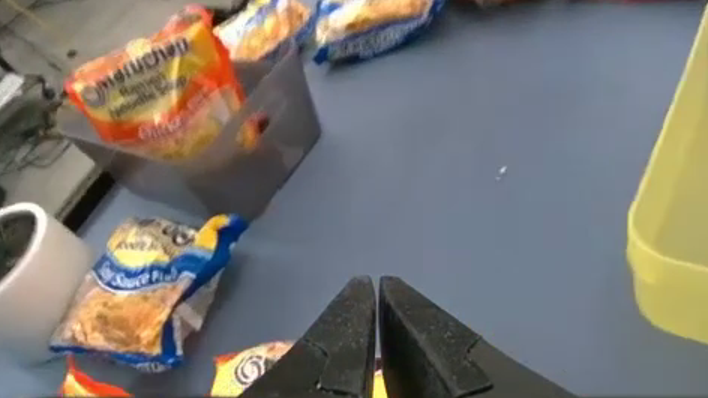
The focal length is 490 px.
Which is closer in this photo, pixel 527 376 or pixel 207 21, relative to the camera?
pixel 527 376

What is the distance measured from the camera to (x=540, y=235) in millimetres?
282

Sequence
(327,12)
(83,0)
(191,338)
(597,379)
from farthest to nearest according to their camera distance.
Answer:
(83,0) → (327,12) → (191,338) → (597,379)

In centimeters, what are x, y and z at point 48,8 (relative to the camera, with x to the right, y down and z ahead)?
(-271.1, -169.1, 419.0)

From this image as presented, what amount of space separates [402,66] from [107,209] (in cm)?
30.1

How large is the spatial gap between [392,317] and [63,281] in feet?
1.053

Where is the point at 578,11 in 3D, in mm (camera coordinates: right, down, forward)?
(182, -153, 407)

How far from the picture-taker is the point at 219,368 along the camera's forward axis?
25.2 cm

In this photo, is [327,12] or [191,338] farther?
[327,12]

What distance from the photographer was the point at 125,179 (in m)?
0.413

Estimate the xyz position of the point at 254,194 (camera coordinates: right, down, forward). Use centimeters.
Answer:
(-7.4, -0.3, 35.6)

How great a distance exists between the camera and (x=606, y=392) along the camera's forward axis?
219 mm

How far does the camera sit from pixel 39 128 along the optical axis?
2.701m

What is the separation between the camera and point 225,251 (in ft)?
0.999

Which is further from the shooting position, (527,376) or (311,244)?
(311,244)

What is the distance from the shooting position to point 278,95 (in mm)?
351

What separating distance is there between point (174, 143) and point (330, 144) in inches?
4.95

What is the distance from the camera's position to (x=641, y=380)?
0.715 feet

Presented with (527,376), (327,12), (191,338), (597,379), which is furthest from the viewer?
(327,12)

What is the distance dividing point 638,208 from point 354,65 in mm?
311

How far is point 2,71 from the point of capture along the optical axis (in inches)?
123.99

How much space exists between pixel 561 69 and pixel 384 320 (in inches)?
13.26

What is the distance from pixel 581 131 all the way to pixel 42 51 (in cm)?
399.7
